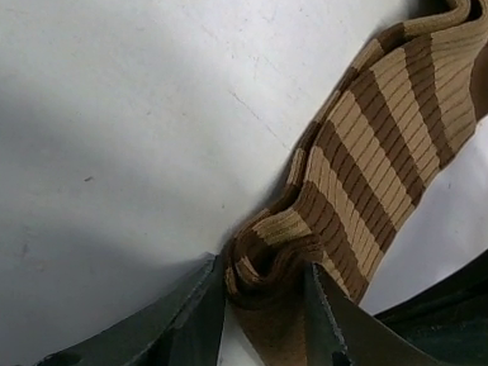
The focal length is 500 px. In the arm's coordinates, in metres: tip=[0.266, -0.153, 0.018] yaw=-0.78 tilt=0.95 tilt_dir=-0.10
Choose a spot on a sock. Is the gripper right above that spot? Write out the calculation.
Sock: at (397, 119)
Where the gripper would land: (248, 265)
Offset right in the picture ~ 0.074 m
Offset up in the picture ~ 0.037 m
Picture right, in the arm's axes = (cos(yaw), sin(yaw)) = (cos(-0.78), sin(-0.78)) = (0.711, -0.703)
Picture up, in the arm's axes = (-sin(yaw), cos(yaw)) = (0.703, 0.711)
Move = offset right * picture right + offset up * picture up = 0.074 * (0.711, -0.703) + 0.037 * (0.703, 0.711) = (0.079, -0.026) m
New position = tip + move = (0.266, -0.153) + (0.079, -0.026) = (0.345, -0.179) m
Distance to move = sqrt(0.079**2 + (-0.026)**2) = 0.083 m
Lined up (within 0.02 m)? 0.083 >= 0.02, so no
